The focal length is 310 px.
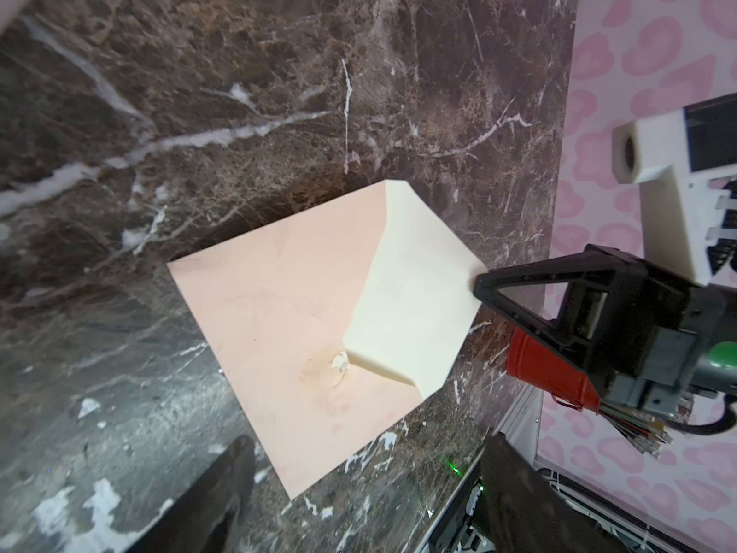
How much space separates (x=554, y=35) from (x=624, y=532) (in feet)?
2.685

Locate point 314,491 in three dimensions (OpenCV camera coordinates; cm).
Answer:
(-3.8, 14.2, 21.7)

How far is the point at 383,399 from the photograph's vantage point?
0.209m

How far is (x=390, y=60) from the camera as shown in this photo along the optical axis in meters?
0.192

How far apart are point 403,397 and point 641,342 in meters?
0.139

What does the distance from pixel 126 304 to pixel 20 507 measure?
74mm

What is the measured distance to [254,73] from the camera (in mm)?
138

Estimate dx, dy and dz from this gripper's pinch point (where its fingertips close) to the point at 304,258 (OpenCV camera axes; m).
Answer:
(-0.032, -0.059, 0.065)

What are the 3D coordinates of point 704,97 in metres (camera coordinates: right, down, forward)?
(0.419, -0.209, 0.388)

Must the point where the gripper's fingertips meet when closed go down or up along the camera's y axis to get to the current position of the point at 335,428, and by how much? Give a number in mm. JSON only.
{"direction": "down", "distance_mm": 41}

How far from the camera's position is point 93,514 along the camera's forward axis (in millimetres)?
126

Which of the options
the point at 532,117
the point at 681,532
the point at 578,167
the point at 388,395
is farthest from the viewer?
the point at 681,532

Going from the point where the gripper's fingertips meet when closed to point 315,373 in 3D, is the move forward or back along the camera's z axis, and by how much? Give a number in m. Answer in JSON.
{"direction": "forward", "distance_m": 0.084}

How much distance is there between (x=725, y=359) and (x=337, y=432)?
8.53 inches

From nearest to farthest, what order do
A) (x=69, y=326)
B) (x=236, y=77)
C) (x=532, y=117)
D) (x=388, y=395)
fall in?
(x=69, y=326), (x=236, y=77), (x=388, y=395), (x=532, y=117)

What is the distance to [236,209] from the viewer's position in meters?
0.143

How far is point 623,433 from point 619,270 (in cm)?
32.7

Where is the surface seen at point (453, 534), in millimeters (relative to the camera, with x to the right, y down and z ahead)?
(112, 318, 407)

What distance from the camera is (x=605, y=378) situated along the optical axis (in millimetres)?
171

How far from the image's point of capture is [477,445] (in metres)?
0.443

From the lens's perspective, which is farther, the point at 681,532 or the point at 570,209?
the point at 681,532

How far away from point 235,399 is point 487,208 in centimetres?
28.0

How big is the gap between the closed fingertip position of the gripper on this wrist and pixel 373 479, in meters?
0.206

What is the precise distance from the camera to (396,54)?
7.65 inches

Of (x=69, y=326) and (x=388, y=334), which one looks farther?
(x=388, y=334)

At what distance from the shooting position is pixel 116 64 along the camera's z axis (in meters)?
0.106

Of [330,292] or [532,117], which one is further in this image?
[532,117]
